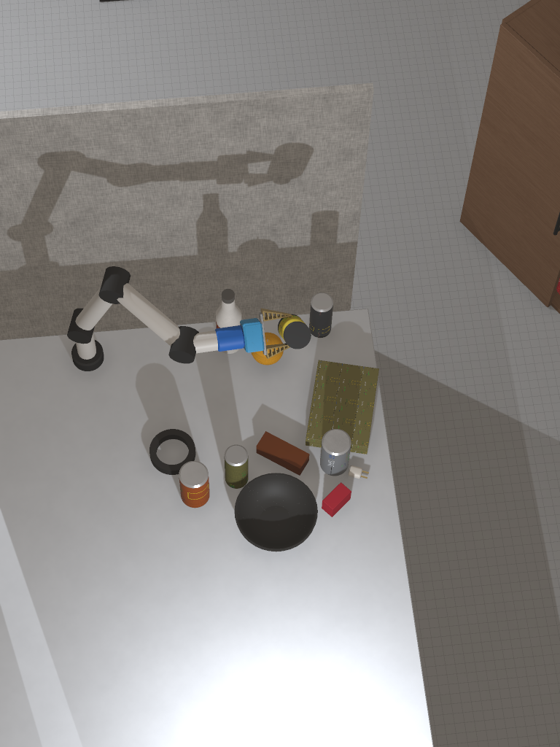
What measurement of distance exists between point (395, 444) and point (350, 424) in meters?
0.732

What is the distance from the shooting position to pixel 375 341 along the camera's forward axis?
4.657m

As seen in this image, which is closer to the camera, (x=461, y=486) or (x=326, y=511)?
(x=326, y=511)

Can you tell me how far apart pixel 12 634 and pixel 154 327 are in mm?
741

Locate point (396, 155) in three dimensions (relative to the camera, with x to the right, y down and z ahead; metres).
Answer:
(0.350, -0.658, 4.950)

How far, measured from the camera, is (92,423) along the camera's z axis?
383.6 centimetres

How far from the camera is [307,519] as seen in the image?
3.711 meters

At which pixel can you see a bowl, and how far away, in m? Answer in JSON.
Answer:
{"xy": [275, 512], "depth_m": 3.736}

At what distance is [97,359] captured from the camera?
3874 millimetres

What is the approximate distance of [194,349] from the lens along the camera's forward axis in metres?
3.544

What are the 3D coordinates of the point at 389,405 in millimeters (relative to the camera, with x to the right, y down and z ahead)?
(303, 90, 4564)

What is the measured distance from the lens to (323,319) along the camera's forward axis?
12.683 ft

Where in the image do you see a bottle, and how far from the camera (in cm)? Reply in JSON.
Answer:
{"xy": [294, 332], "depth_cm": 354.0}

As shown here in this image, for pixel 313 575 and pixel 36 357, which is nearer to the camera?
pixel 313 575

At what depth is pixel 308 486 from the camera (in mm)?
3702

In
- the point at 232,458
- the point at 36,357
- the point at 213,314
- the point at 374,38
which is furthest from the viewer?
the point at 374,38

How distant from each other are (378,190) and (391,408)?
72.2 cm

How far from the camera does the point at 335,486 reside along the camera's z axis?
148.51 inches

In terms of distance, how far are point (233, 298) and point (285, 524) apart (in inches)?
20.71
